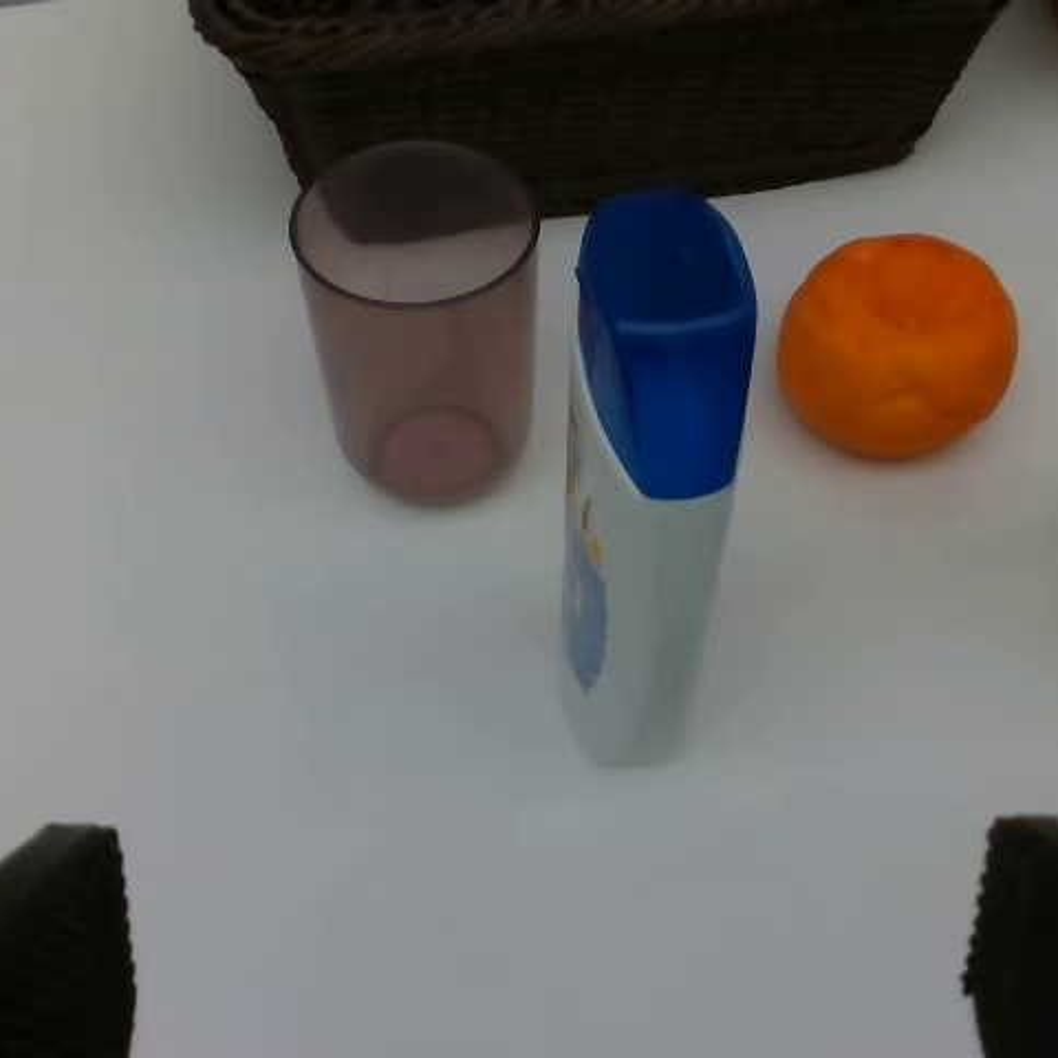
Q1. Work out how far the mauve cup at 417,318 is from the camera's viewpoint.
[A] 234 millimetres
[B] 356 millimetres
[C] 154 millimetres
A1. [B] 356 millimetres

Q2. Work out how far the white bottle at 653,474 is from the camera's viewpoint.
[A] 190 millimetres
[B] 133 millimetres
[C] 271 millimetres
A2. [C] 271 millimetres

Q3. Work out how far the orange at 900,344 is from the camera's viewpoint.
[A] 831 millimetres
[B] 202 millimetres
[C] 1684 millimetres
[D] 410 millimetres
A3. [D] 410 millimetres

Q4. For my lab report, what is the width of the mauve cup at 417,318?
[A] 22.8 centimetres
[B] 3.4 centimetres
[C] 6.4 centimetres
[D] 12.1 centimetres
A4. [C] 6.4 centimetres

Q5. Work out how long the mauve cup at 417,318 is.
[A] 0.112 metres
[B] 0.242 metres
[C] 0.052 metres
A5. [A] 0.112 metres

